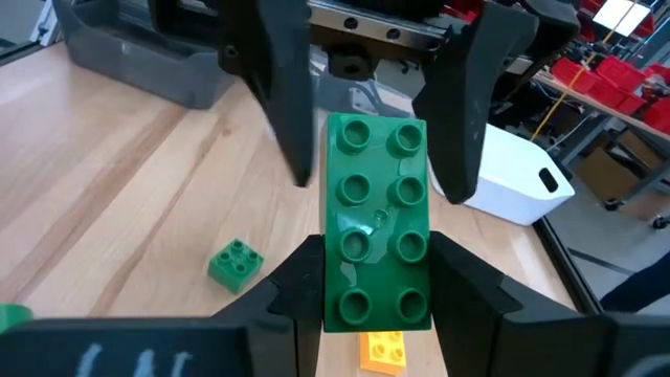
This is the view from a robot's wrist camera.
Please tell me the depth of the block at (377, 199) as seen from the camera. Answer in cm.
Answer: 10.0 cm
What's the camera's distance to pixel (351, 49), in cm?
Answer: 15.6 cm
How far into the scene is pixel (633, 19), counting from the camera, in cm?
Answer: 278.3 cm
